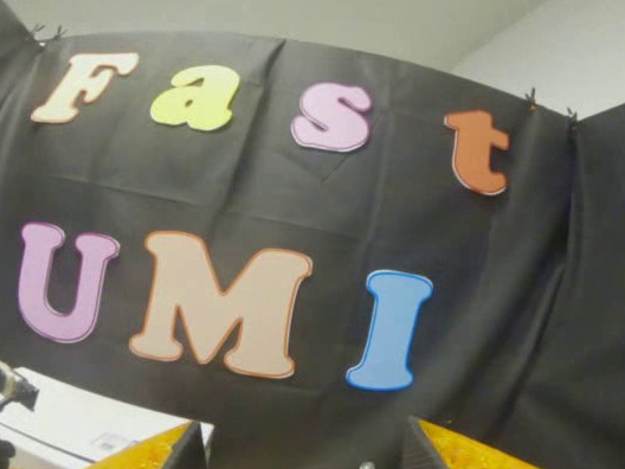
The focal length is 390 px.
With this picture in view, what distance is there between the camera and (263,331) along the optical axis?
31.24 inches

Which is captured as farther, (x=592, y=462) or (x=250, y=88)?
(x=250, y=88)

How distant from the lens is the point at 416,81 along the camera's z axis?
105.1 cm

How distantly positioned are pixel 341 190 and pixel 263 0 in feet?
5.469

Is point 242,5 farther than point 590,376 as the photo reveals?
Yes

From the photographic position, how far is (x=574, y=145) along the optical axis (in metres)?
1.041

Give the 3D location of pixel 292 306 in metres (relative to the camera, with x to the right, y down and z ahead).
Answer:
(-0.043, 0.178, 0.818)

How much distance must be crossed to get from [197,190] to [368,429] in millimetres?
760

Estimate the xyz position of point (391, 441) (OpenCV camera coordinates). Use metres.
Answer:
(0.195, 0.557, 0.771)

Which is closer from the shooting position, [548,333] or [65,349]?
[65,349]

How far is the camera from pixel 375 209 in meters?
0.903

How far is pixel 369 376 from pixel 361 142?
654mm

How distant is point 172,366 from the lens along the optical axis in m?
0.749

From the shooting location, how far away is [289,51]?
1.025 meters

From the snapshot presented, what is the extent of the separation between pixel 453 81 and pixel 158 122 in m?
0.903

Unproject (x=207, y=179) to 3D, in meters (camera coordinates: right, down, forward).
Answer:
(-0.247, -0.151, 0.868)

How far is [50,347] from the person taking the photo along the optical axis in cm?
70.5

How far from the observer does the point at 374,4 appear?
5.931 feet

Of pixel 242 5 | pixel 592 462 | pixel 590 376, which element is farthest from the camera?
pixel 242 5

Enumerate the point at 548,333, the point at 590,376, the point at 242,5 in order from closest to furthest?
the point at 590,376 → the point at 548,333 → the point at 242,5

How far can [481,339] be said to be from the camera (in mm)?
835

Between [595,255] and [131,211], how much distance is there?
1183 mm

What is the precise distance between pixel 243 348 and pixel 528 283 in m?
0.753
